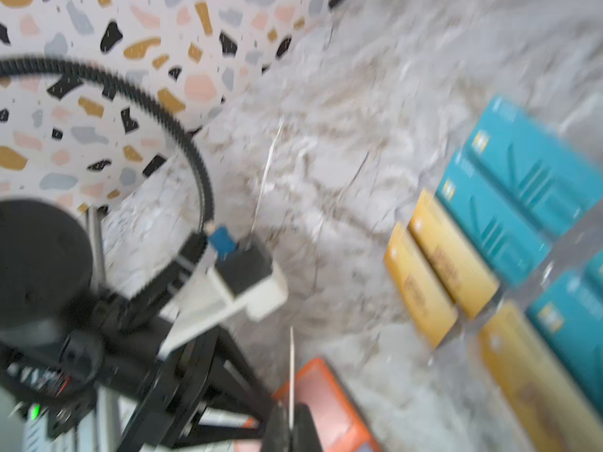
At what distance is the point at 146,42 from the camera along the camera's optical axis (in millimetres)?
561

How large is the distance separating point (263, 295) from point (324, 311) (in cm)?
10.9

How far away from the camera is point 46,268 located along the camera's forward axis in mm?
142

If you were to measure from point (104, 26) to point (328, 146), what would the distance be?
0.424 meters

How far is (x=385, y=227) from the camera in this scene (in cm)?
32.0

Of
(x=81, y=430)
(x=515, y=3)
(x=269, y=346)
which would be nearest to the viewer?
(x=269, y=346)

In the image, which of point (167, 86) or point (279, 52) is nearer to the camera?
point (167, 86)

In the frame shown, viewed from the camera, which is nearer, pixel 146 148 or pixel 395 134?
pixel 395 134

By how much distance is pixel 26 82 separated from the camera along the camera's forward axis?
0.513 metres

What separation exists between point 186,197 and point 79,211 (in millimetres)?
304

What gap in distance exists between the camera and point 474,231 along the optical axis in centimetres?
20.6

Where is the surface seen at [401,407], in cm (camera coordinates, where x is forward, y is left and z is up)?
(23.6, -7.3, -12.6)

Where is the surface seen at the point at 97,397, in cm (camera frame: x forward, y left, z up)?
(36.7, 24.1, -19.0)

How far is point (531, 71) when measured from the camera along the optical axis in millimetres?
346

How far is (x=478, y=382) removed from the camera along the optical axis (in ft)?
0.731

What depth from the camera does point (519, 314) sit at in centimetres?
17.5

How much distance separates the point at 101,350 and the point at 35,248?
0.079 meters

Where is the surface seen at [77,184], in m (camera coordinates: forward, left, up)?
(0.618, 0.439, 0.075)

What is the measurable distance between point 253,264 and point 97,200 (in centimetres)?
59.4

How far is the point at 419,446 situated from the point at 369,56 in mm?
461

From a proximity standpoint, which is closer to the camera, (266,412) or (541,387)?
(541,387)

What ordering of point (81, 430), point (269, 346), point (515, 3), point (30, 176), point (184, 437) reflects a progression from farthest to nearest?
point (30, 176) → point (515, 3) → point (81, 430) → point (269, 346) → point (184, 437)

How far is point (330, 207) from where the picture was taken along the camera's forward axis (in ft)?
1.203
